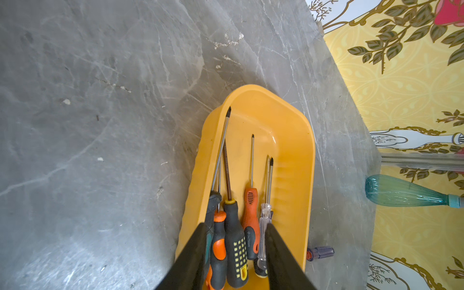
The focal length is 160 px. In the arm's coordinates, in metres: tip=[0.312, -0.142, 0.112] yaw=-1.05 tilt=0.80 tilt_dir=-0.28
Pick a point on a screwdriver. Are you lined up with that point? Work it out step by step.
Screwdriver: at (235, 245)
Spot straight below the gripper: (197, 207)
Gap right in the picture ~ 0.064 m
Gap up in the picture ~ -0.062 m
Picture right, in the arm's axes = (cos(yaw), sin(yaw)) = (cos(-1.05), sin(-1.05)) = (0.498, -0.867)
Picture up, in the arm's axes = (-sin(yaw), cos(yaw)) = (0.867, 0.498)
Move = gap right * picture right + gap up * picture up = 0.064 * (0.498, -0.867) + (-0.062) * (0.867, 0.498) = (-0.022, -0.086) m
Target = tip + move = (0.312, -0.142) + (-0.022, -0.086) = (0.290, -0.228) m
Distance to move = sqrt((-0.022)**2 + (-0.086)**2) = 0.089 m
Lined up (within 0.02 m)? 0.089 >= 0.02, so no
